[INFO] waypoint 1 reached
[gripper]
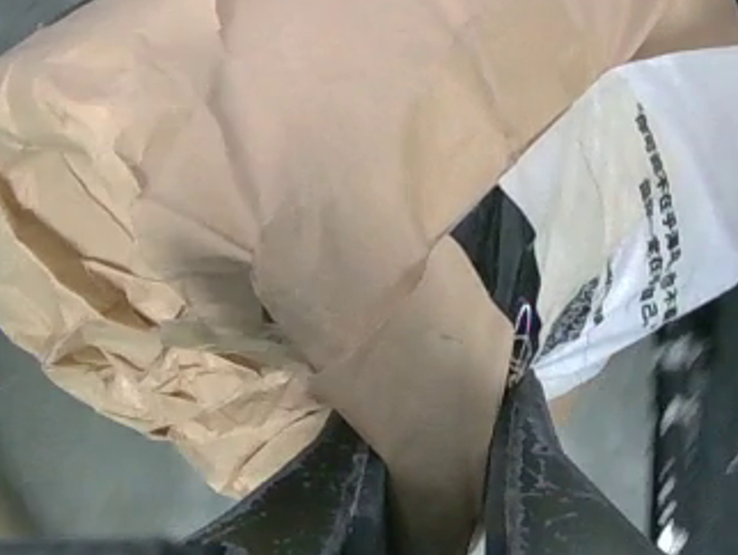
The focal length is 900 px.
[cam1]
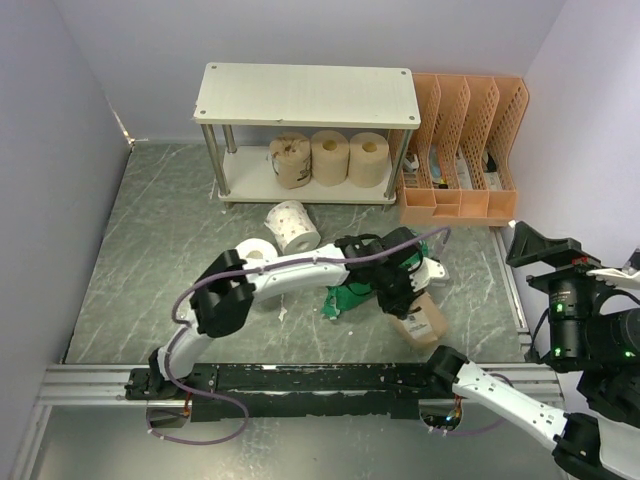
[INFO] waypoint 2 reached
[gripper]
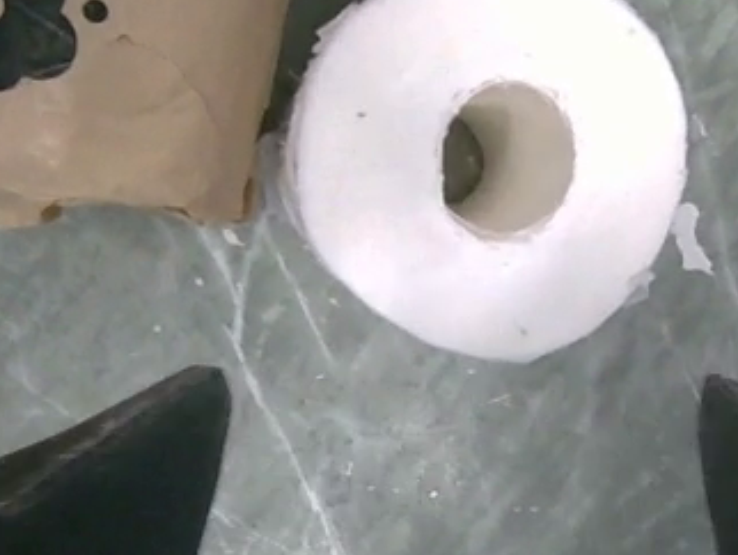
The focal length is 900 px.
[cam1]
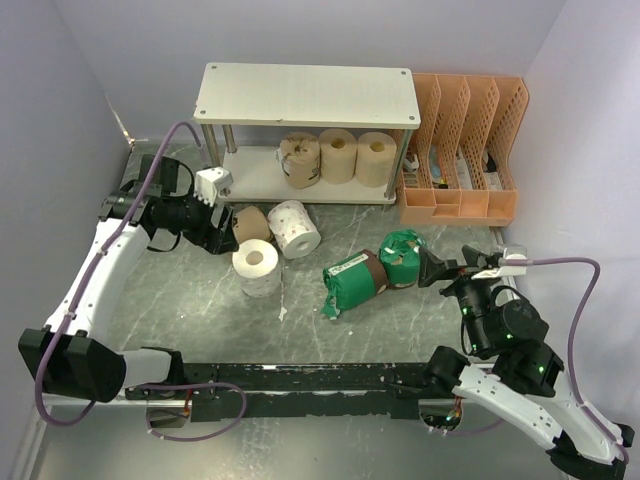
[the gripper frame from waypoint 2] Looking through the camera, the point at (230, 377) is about 35.0 centimetres away.
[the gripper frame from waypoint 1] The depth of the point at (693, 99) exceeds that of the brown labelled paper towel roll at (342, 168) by 2.5 centimetres.
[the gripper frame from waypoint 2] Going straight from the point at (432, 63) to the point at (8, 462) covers 15.7 centimetres.
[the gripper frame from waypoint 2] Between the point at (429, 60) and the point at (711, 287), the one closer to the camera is the point at (429, 60).
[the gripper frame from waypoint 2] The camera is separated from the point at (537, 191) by 24.5 centimetres.
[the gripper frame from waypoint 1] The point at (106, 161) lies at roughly 11.5 centimetres from the camera.
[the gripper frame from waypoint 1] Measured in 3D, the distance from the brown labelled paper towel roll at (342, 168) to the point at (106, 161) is 2.9 centimetres.
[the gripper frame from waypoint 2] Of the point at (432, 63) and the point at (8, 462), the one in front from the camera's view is the point at (8, 462).
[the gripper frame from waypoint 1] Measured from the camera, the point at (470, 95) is 12.2 centimetres away.
